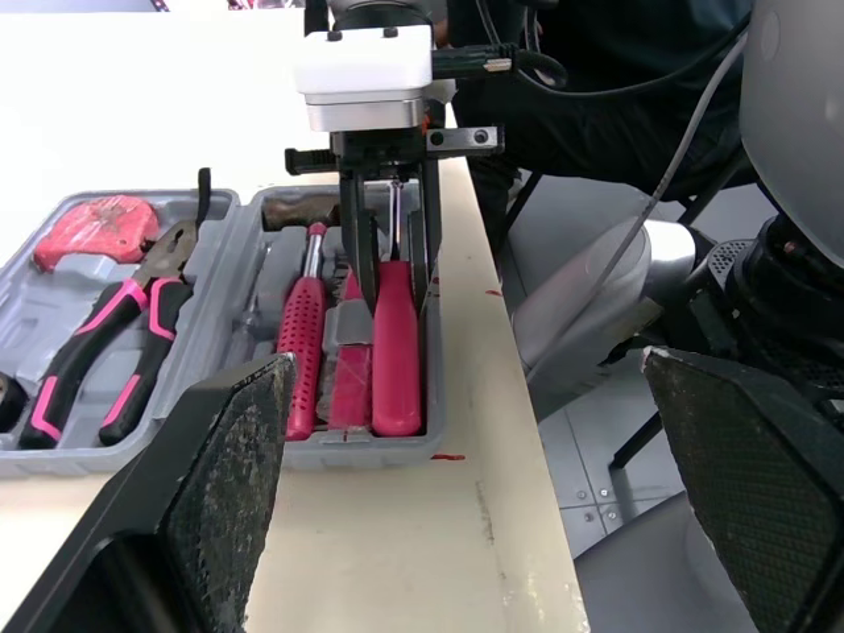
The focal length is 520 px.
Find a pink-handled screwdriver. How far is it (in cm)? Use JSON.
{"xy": [397, 405], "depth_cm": 21.9}
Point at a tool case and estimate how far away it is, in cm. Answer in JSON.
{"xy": [244, 267], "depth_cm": 28.7}
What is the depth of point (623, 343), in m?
0.413
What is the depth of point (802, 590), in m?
0.062
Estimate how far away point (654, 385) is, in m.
0.100
